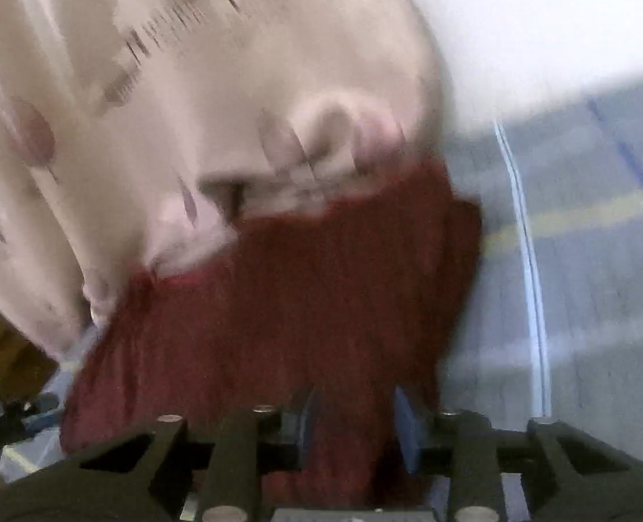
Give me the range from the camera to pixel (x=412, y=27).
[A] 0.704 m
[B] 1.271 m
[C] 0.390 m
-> C
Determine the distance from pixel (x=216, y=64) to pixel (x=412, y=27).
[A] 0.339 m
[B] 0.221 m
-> B
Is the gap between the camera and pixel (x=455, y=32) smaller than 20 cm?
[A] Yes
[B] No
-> B
